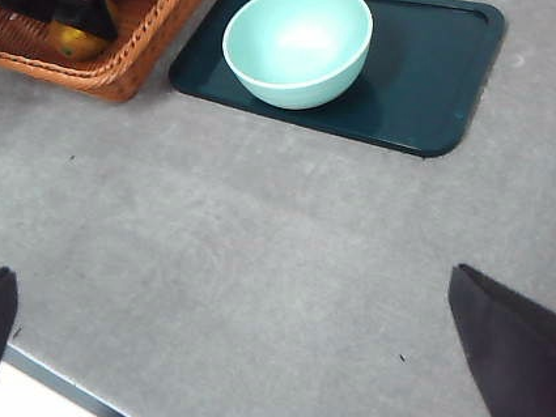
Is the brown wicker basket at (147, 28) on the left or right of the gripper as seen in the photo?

Hmm, left.

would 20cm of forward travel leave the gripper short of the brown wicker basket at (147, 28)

Yep.

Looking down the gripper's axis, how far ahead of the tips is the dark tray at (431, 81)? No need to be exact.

36cm along the approach axis.

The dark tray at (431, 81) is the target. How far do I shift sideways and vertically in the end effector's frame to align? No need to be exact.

The gripper should go 16cm right and 5cm down.

